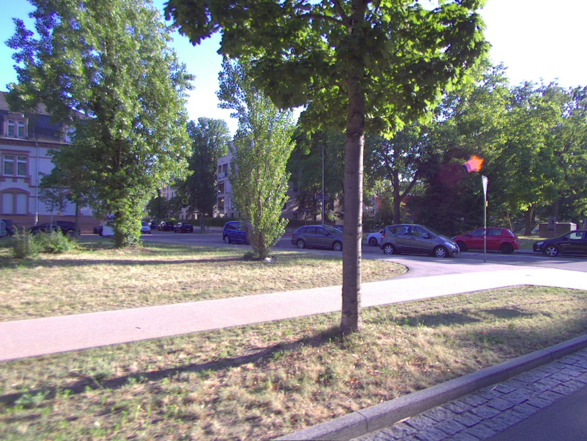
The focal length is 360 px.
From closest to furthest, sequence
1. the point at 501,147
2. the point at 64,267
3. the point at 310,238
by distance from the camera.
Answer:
the point at 64,267 < the point at 310,238 < the point at 501,147

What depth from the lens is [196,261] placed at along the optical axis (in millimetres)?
11110

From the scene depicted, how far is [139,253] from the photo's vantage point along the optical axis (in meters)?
13.5

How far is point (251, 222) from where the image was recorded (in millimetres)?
12360

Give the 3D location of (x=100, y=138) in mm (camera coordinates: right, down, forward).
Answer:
(-7317, -2980, 13914)

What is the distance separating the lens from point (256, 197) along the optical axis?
12.0 metres

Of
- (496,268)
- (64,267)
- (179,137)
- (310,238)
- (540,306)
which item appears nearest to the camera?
(540,306)

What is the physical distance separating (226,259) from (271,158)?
3554mm

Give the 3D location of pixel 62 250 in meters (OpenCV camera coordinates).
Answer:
(-7.76, 0.96, 12.31)

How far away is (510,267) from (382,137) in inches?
382

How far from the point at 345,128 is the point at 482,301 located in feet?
16.4

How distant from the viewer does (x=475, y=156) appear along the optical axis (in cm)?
2876

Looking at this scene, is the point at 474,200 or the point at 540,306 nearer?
the point at 540,306

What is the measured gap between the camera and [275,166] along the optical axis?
38.0 ft

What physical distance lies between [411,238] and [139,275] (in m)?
13.3

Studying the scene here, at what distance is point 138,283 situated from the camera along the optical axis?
25.5 feet

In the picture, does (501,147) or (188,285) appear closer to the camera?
(188,285)

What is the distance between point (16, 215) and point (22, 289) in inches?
1532

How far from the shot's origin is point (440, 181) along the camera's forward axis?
29.2 meters

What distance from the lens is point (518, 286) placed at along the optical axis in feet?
29.4

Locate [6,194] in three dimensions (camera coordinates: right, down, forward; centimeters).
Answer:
(-2949, -252, 3781)

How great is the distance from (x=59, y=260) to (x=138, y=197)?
5770 mm

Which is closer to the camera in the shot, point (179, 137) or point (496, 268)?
point (496, 268)
